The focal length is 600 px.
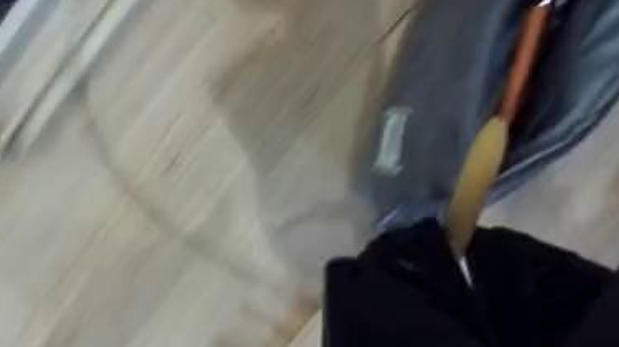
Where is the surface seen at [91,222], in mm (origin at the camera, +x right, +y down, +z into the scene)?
(-150, 34, 412)

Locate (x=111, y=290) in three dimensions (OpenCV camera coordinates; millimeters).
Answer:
(-139, 82, 420)

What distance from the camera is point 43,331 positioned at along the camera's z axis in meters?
0.42

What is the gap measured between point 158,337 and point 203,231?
3.37 inches

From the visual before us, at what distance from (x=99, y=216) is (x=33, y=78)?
99 millimetres

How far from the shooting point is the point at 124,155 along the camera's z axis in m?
0.41

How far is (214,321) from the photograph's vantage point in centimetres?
42.9

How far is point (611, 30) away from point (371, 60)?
0.14m

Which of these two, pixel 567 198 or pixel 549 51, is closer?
pixel 549 51

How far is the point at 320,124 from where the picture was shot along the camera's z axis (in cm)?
41.0

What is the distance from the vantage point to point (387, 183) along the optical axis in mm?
371

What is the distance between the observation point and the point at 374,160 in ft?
1.25

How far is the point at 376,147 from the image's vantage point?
0.38 metres

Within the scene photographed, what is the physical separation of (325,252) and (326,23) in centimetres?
15.7

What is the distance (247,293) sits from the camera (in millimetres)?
427

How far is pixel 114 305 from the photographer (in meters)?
0.42

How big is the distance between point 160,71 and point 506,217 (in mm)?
261

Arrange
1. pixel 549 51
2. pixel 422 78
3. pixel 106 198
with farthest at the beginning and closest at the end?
pixel 106 198, pixel 549 51, pixel 422 78

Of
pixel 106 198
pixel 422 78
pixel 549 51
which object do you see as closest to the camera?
pixel 422 78

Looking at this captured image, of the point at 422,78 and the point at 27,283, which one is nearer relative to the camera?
the point at 422,78

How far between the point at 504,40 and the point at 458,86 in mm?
83

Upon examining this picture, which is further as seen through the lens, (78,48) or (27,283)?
(27,283)

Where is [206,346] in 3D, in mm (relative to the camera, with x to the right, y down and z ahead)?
(-74, 125, 431)
